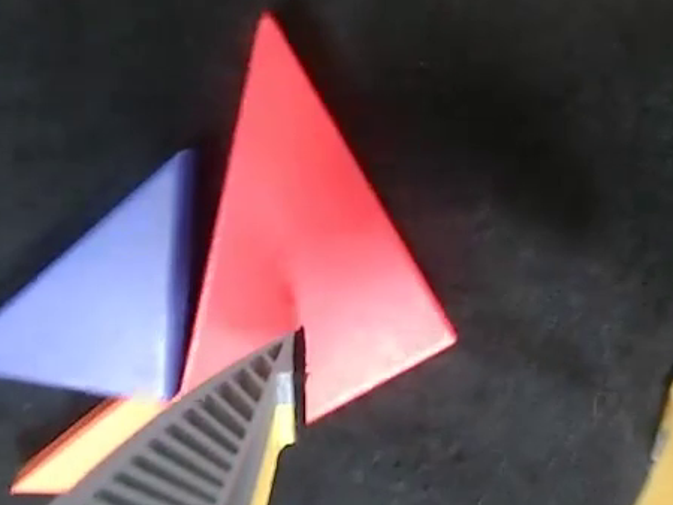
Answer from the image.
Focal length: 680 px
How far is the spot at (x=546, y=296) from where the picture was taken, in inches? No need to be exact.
about 6 inches
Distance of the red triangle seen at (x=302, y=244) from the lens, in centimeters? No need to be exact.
about 13 centimeters
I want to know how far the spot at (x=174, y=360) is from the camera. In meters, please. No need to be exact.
about 0.15 meters
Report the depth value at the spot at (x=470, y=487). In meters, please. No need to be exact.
about 0.17 meters
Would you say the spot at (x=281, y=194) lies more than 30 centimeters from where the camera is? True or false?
false
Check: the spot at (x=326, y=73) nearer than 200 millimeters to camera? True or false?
true
